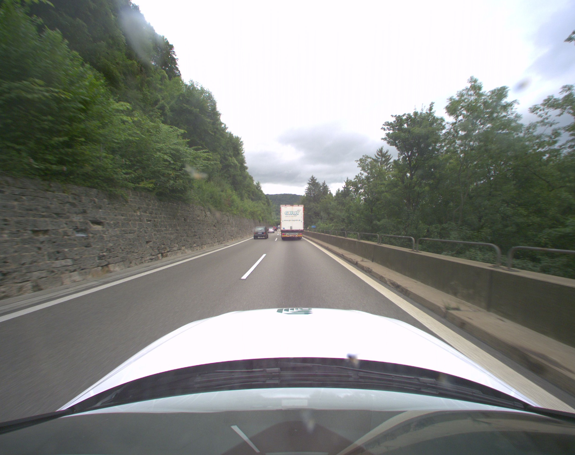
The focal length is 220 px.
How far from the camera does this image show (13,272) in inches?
189

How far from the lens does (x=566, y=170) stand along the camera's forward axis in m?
9.95

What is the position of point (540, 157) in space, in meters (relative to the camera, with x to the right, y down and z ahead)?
(15.34, -4.14, 13.23)

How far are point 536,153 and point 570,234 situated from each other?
876 cm

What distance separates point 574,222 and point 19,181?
14833mm

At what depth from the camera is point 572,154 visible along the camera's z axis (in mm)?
10058

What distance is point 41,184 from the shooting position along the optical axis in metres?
5.83

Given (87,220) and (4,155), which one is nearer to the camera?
(4,155)

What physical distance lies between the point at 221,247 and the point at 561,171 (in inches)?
760

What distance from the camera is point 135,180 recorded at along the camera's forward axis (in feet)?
32.3

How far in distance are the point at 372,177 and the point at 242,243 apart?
1571 cm

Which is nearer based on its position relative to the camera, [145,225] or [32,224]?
[32,224]

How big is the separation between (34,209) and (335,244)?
553 inches

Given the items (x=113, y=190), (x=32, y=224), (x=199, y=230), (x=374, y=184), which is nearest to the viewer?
(x=32, y=224)

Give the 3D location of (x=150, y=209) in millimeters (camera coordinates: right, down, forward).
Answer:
(-6722, -808, 10290)

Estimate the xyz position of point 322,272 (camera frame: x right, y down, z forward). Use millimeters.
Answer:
(1022, 1527, 7140)

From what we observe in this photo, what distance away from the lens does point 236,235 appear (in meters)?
25.5

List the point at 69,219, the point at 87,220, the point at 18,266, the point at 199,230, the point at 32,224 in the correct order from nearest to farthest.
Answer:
the point at 18,266 < the point at 32,224 < the point at 69,219 < the point at 87,220 < the point at 199,230

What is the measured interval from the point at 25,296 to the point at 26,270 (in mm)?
663

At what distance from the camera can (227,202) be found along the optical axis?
2479cm

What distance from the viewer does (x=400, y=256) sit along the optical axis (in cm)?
645

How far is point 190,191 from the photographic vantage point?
15.2 meters

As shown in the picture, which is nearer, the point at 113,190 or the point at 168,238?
the point at 113,190
